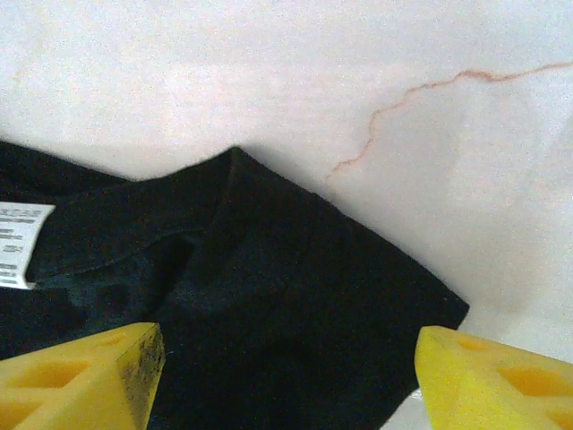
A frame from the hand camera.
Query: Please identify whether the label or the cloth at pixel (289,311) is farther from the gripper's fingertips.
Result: label
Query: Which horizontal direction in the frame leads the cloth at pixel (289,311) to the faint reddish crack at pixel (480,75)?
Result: right
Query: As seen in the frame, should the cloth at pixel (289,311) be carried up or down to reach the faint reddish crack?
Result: up
